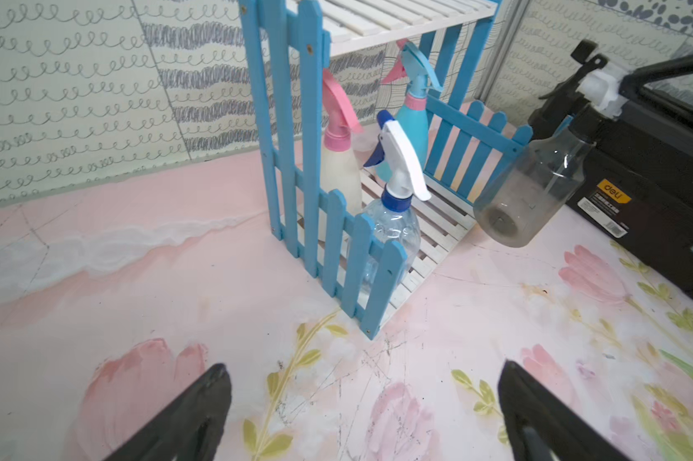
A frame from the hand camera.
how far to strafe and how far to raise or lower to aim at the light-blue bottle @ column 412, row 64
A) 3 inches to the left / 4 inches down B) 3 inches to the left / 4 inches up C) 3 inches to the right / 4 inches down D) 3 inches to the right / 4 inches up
D
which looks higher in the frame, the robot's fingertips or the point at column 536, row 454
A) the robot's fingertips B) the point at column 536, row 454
A
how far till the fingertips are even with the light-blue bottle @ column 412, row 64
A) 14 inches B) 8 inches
A
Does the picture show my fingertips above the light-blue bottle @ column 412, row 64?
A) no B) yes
A
